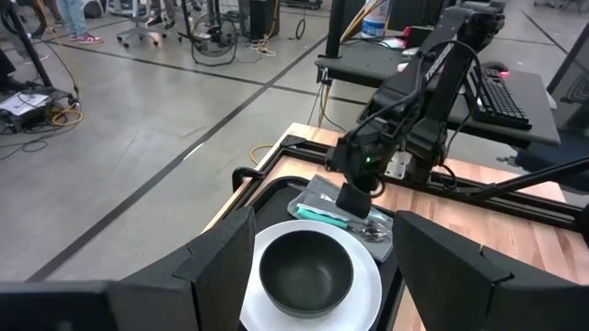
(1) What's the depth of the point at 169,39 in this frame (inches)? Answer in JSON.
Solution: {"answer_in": 173.1}
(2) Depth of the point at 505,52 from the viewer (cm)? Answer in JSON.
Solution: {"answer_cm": 385.7}
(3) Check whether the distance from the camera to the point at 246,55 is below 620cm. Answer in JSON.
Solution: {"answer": true}
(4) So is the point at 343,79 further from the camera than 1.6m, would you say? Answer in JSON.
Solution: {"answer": false}
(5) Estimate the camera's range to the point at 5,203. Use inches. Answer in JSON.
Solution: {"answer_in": 72.3}
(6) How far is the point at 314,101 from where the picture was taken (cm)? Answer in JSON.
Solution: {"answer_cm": 294.4}
